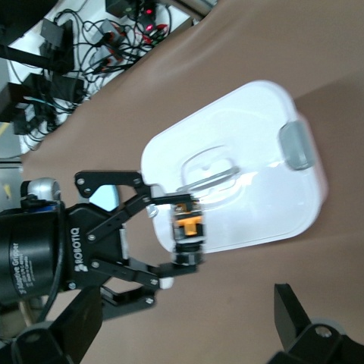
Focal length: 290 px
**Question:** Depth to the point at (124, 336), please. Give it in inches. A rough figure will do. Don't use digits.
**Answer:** Thirty-seven inches.

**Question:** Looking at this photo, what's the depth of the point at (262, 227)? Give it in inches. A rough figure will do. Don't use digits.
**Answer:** Seventeen inches.

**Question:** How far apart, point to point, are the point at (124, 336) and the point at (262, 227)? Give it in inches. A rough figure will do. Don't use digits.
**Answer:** Twenty-nine inches.

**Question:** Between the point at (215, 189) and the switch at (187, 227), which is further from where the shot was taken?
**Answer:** The point at (215, 189).

